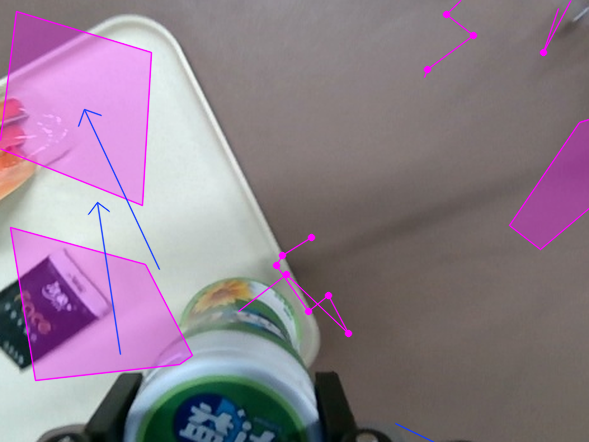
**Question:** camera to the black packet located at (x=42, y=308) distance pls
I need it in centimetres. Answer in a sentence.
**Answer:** The camera is 31.4 cm from the black packet located at (x=42, y=308).

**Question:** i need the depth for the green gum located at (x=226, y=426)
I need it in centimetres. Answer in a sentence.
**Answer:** That's 12.5 cm.

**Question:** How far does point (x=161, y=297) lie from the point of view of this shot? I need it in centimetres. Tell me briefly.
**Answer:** 33.9 cm or so.

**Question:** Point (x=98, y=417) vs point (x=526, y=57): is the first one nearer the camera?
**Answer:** Yes.

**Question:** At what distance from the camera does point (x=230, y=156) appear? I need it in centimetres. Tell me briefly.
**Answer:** Estimated at 31.7 cm.

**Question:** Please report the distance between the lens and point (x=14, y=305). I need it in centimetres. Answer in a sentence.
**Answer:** It's roughly 31.3 cm from the lens.

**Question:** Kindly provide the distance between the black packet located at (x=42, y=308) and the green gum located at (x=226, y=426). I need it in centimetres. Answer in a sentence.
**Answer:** My estimate is 24.2 cm.

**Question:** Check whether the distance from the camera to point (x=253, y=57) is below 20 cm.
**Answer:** No.

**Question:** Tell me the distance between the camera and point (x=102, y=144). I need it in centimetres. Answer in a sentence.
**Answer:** I'd say 31.5 cm.

